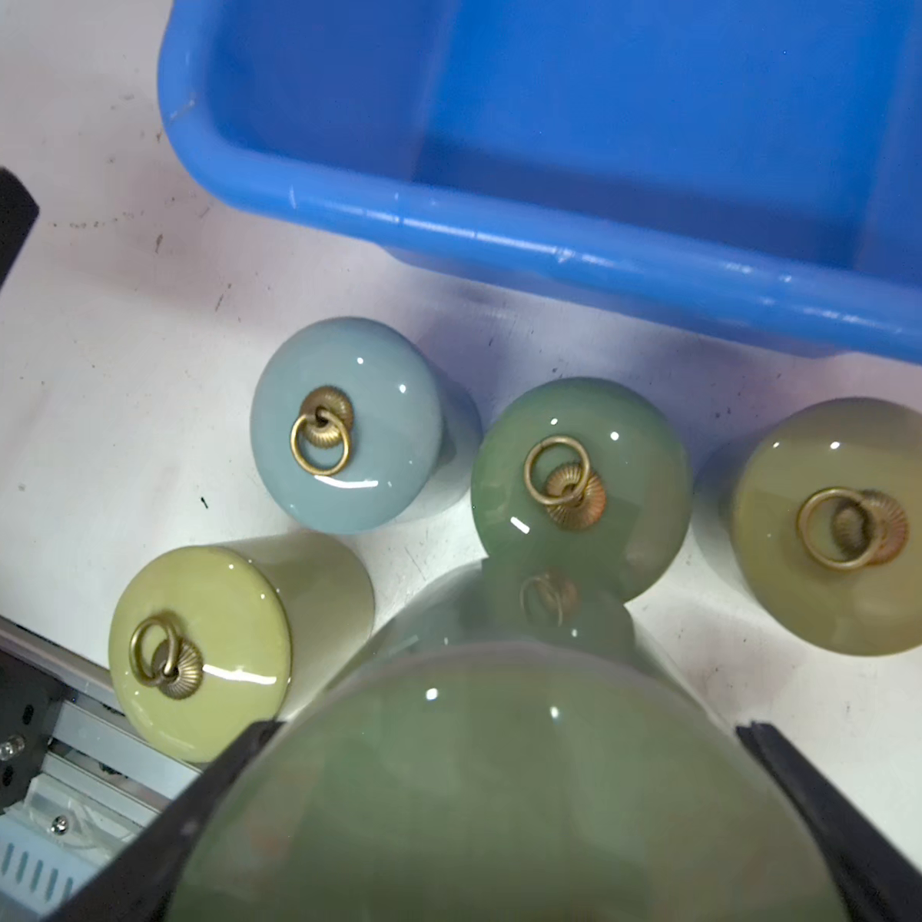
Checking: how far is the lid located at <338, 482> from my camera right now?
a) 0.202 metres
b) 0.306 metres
a
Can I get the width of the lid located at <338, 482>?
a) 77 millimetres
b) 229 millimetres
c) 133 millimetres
a
